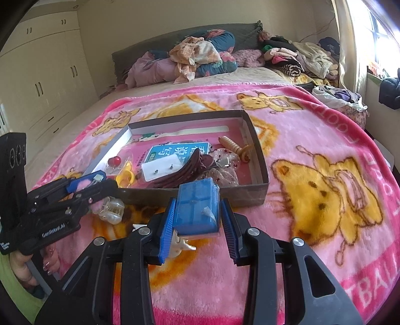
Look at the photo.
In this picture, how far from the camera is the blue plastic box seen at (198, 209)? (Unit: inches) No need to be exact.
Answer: 4 in or so.
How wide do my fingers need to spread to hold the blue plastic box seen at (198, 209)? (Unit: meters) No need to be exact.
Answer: Looks like 0.03 m.
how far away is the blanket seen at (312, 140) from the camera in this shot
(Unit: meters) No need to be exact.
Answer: Around 0.26 m.
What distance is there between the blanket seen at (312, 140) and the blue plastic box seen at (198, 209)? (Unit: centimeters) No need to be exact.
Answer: Somewhere around 30 cm.
